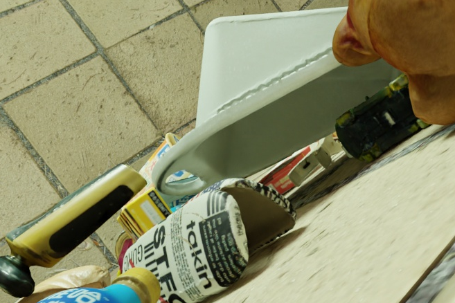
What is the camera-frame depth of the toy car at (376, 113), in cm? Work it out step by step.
Edges: (341, 145), (410, 101)
Real size parallel to the image plane ≈ 6.2 cm
Size in the image = √((410 − 341)² + (145 − 101)²) = 82 px
Focal length ≈ 640 px
Distance from the camera = focal length × real size ÷ size in the image = 640 × 6.2 ÷ 82 = 48.4 cm
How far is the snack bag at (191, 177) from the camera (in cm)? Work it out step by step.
Edges: (151, 188), (287, 192)
Real size parallel to the image plane ≈ 15.2 cm
Size in the image = √((287 − 151)² + (192 − 188)²) = 136 px
Distance from the camera = focal length × real size ÷ size in the image = 640 × 15.2 ÷ 136 = 71.5 cm
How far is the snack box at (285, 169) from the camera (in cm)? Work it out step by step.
Edges: (259, 183), (316, 143)
Real size parallel to the image plane ≈ 8.5 cm
Size in the image = √((316 − 259)² + (183 − 143)²) = 70 px
Distance from the camera = focal length × real size ÷ size in the image = 640 × 8.5 ÷ 70 = 77.7 cm
